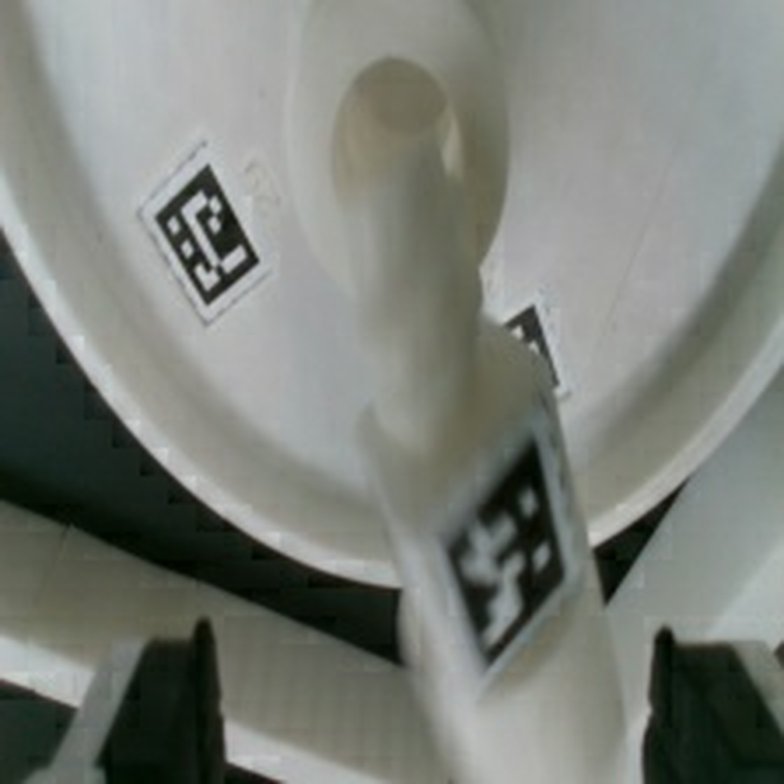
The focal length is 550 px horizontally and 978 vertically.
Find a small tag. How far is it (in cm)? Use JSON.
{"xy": [194, 222], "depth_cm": 14.6}
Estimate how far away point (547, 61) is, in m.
0.12
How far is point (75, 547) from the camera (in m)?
0.22
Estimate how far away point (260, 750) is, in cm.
22.1
